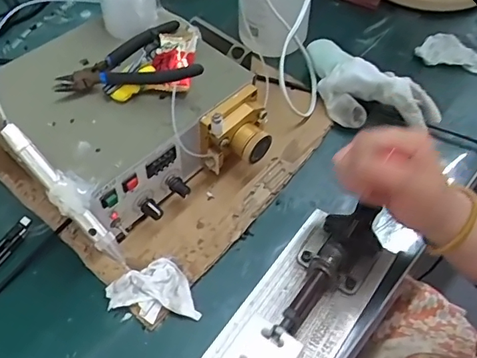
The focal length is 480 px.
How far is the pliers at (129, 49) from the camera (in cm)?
40.5
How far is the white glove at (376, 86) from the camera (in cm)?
49.8
